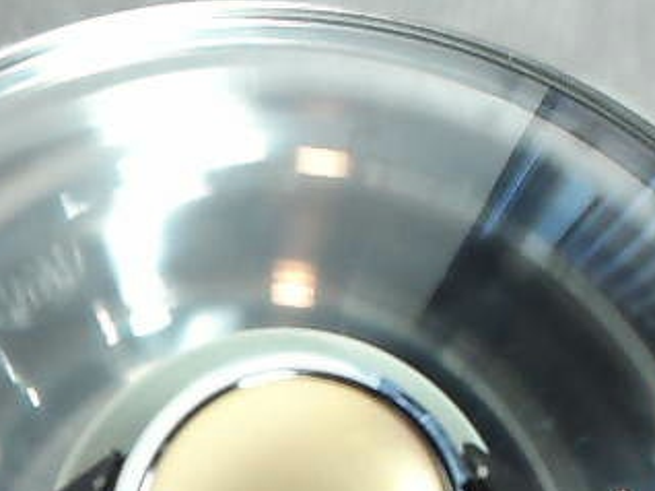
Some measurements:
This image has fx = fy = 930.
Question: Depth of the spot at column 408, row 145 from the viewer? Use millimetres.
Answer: 208 millimetres.

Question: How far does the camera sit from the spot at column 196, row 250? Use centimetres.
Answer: 21.1 centimetres.

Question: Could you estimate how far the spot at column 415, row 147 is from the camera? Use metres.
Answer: 0.208 metres.

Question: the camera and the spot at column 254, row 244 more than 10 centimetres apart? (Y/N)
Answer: Y.

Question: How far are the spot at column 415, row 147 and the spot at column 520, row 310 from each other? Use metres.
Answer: 0.043 metres.

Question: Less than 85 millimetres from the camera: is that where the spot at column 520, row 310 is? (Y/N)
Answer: N.

